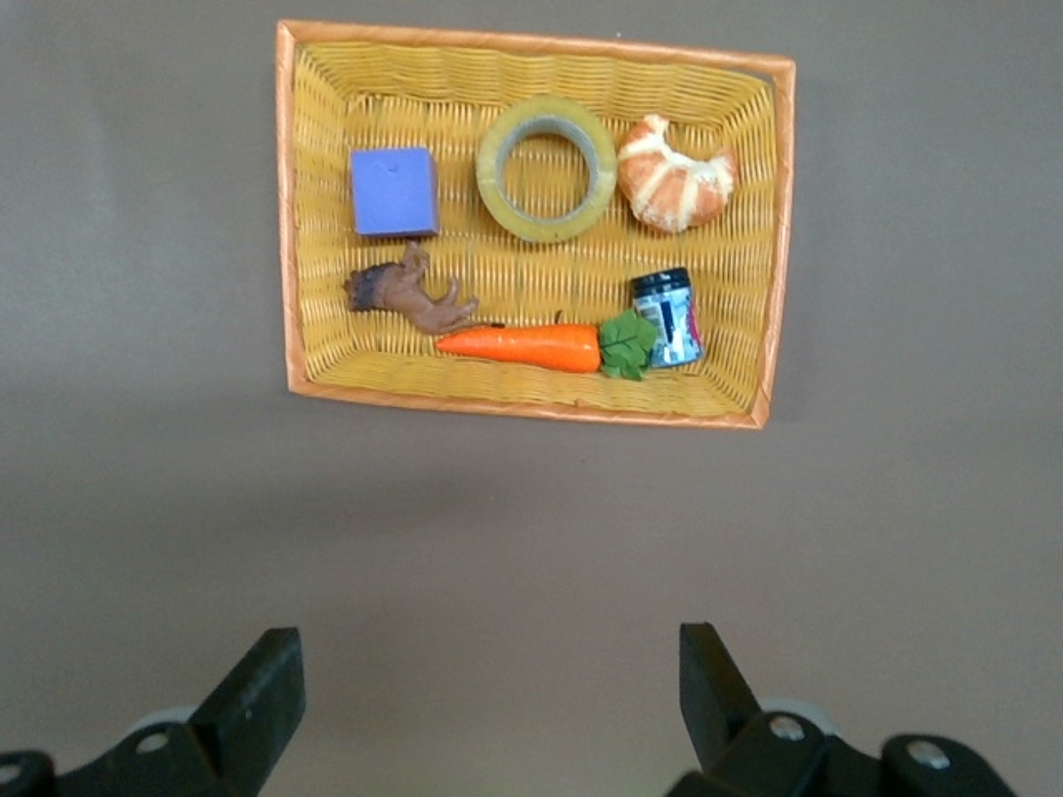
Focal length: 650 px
Question: Suppose the robot wants the brown basket located at (359, 87) dead centre in its view. Should it rotate the camera left or right?
Answer: Left

Question: Suppose a drawer is sized exactly for the tape. Could the brown basket located at (359, 87) go in it?
Answer: No

Question: Would a sleeve tailored to the tape be too loose on the brown basket located at (359, 87)?
Answer: No

